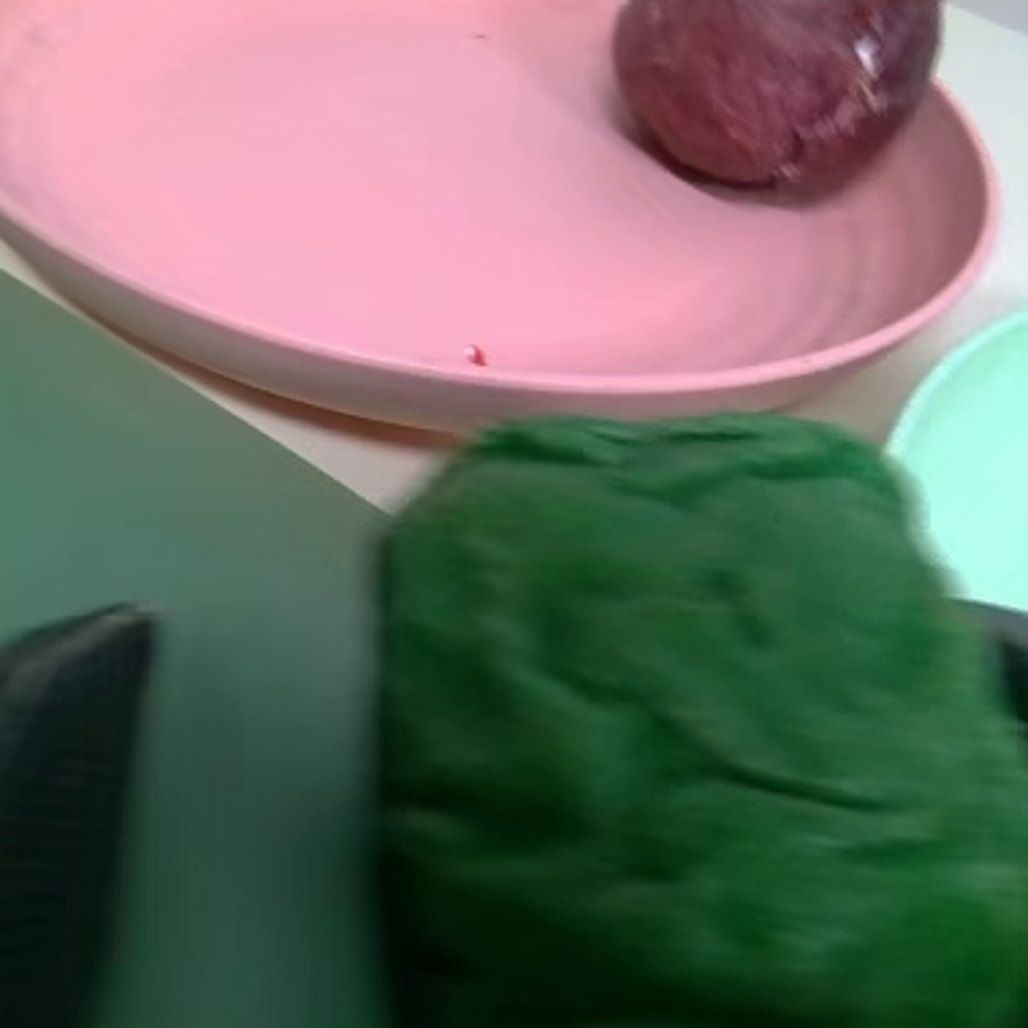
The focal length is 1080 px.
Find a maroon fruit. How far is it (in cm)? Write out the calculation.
Position in the image: (774, 42)
Edge pixels: (617, 56), (934, 56)
Size in the image = 934 - 617 = 317 px
Physical size: about 5.7 cm
Distance = focal length * physical size / size in the image = 1080 * 5.7 / 317 = 19.4 cm
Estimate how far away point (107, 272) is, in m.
0.140
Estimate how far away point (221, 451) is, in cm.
14.5
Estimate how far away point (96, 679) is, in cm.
8.4
